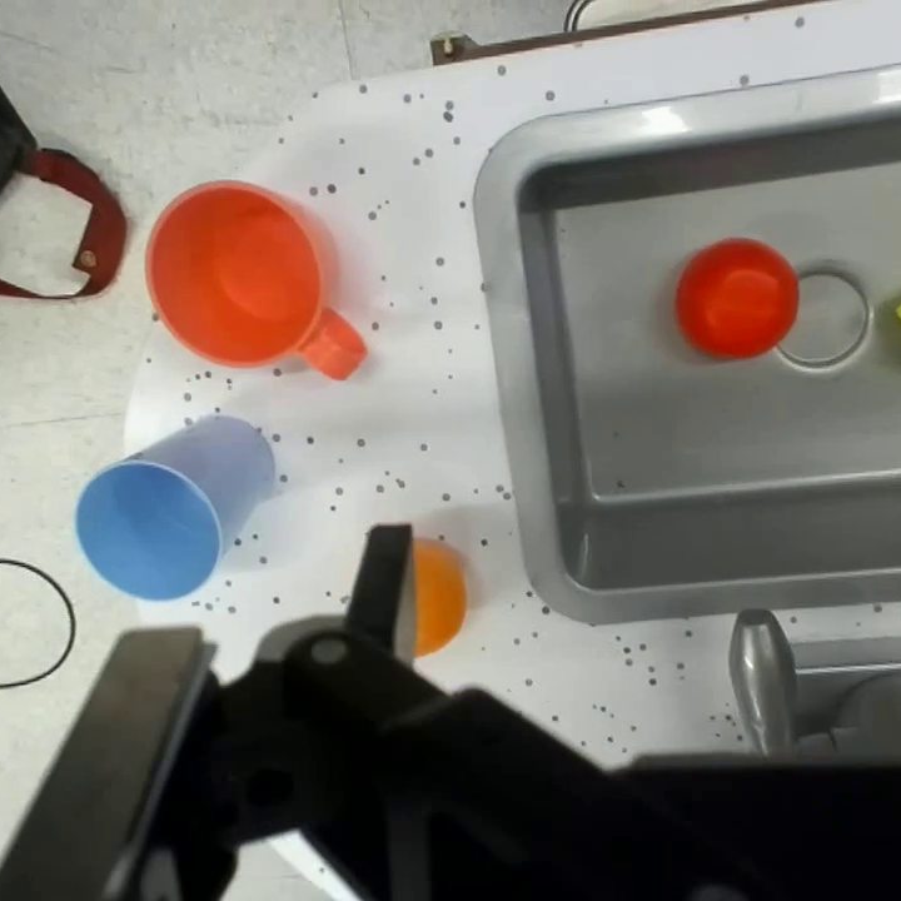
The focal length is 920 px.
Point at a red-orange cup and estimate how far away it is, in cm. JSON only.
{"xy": [230, 275], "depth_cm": 32.6}
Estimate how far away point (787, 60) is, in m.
0.29
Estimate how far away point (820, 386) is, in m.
0.37
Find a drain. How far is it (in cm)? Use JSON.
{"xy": [829, 319], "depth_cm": 36.5}
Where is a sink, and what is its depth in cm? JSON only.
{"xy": [814, 432], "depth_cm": 37.7}
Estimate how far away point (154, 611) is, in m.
0.38
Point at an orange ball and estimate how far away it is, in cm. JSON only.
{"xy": [441, 598], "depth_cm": 32.7}
